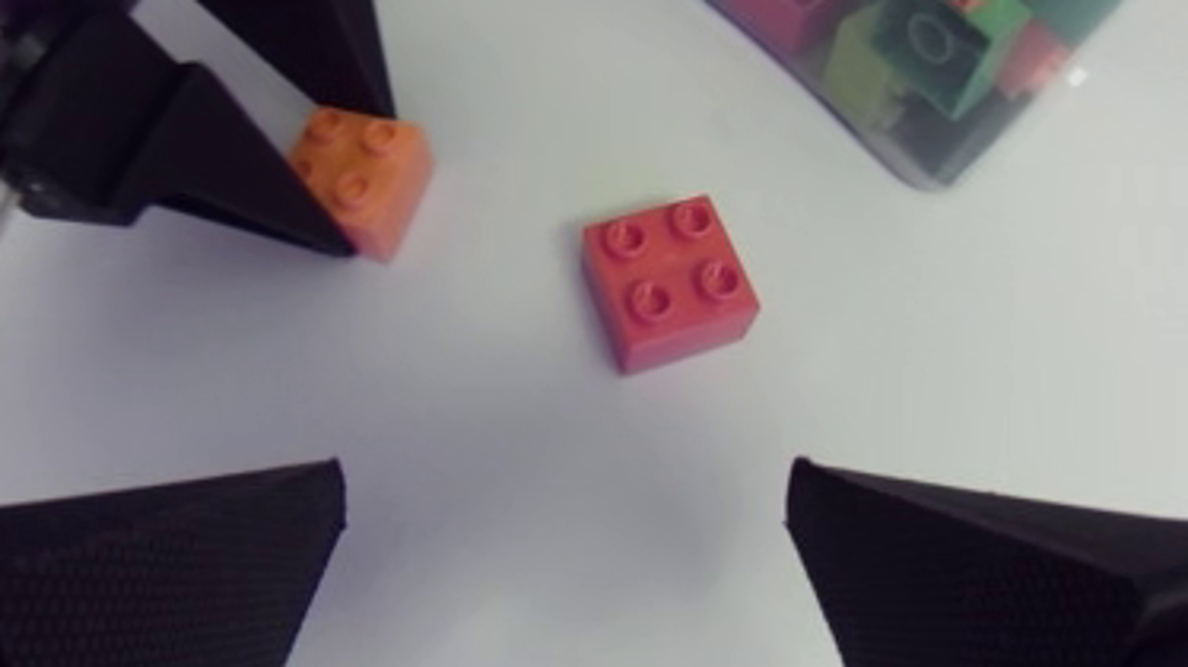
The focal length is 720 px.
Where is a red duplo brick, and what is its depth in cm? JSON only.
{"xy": [671, 287], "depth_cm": 15.8}
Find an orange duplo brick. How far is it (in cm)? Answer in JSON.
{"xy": [360, 157], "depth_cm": 17.0}
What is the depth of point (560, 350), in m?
0.171
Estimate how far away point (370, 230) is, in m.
0.164
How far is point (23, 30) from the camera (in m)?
0.089
